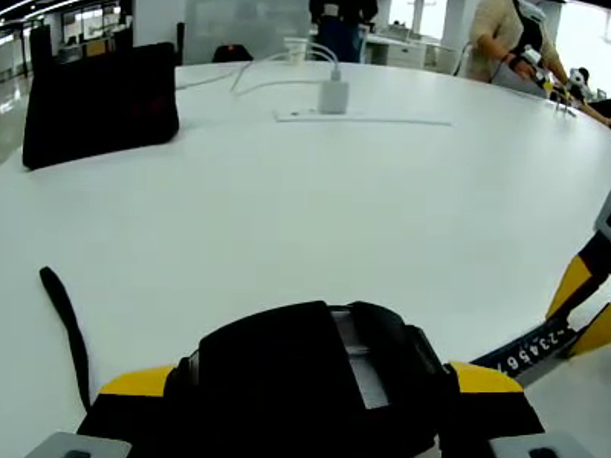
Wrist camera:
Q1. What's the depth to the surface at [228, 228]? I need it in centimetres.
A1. In camera coordinates, the surface at [228, 228] has a depth of 24.6 cm.

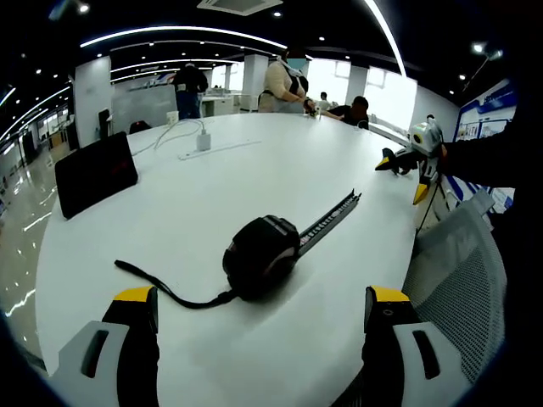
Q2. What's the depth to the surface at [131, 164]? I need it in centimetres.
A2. In camera coordinates, the surface at [131, 164] has a depth of 33.8 cm.

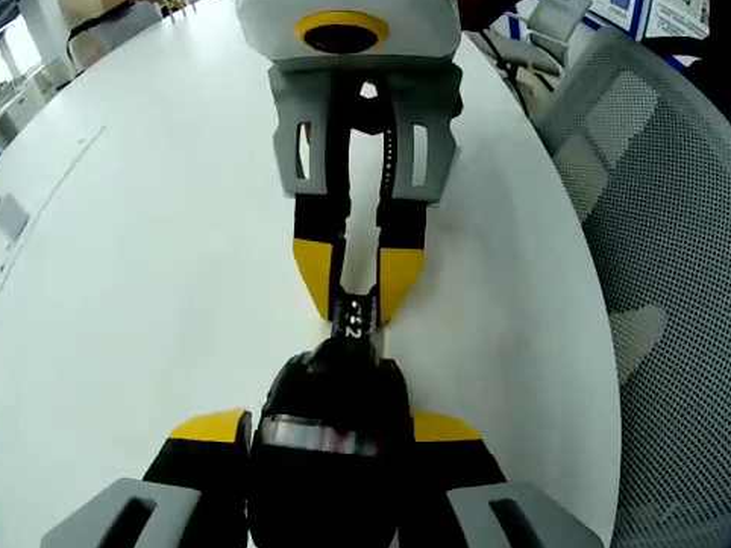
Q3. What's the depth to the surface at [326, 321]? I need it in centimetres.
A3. In camera coordinates, the surface at [326, 321] has a depth of 18.4 cm.

